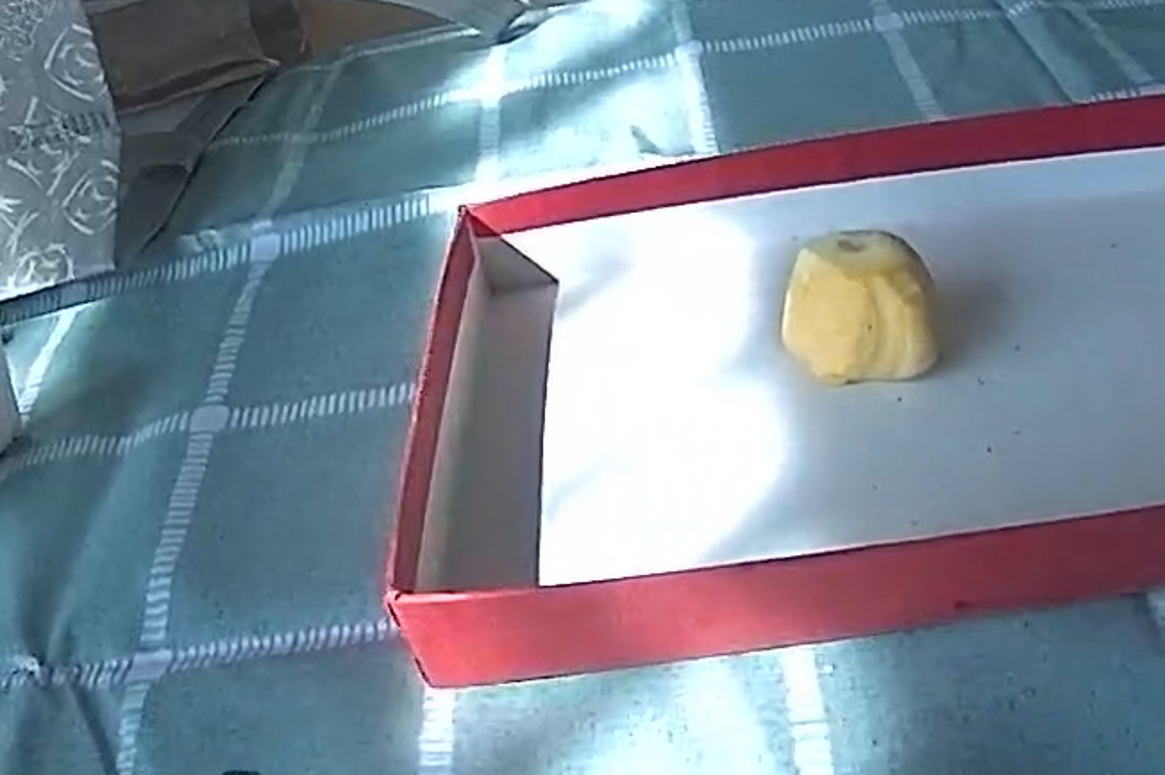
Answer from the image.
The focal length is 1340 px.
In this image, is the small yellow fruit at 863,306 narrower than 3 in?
Yes

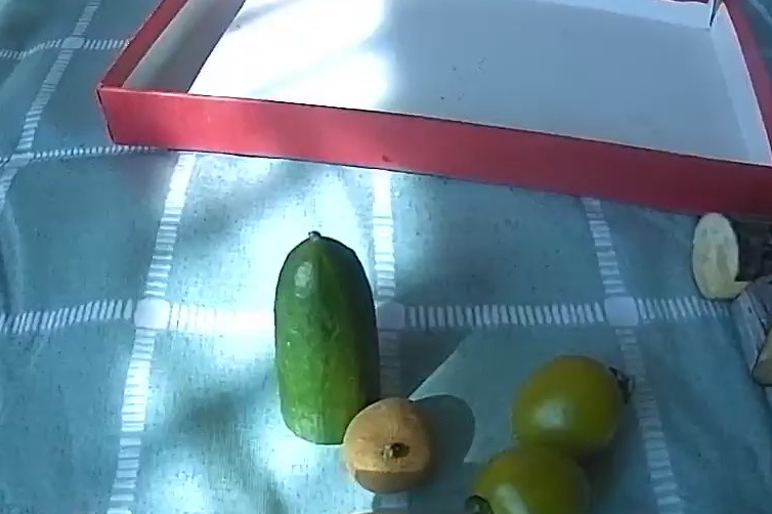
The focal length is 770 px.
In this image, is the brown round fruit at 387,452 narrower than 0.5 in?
No

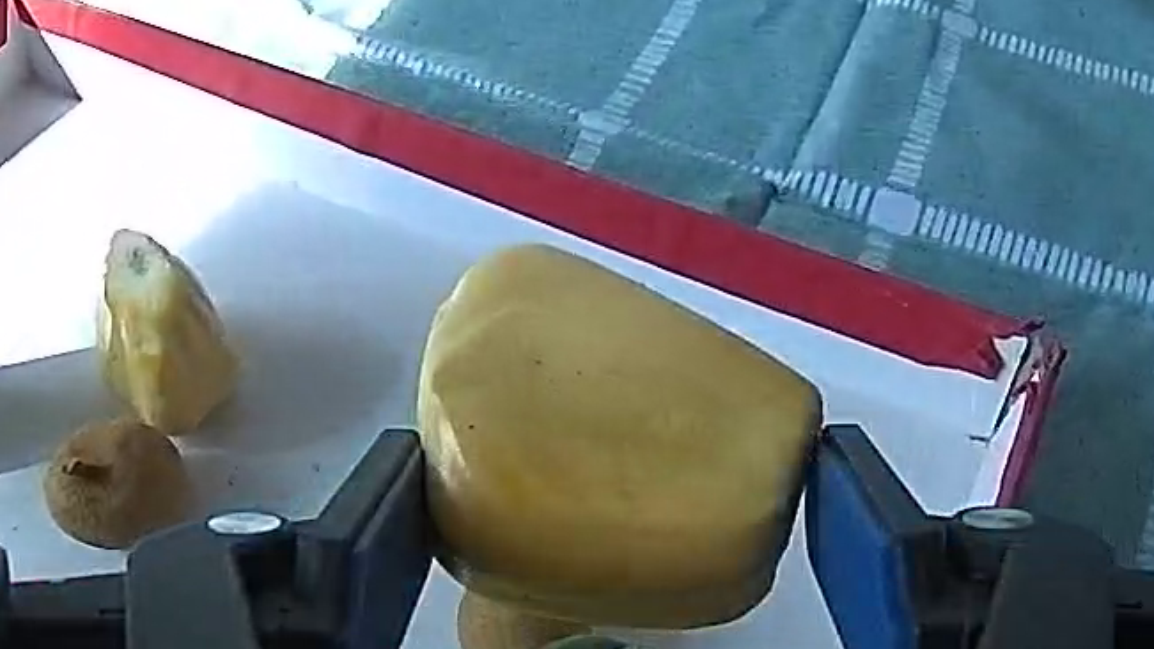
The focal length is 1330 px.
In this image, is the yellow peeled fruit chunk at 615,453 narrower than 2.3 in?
Yes

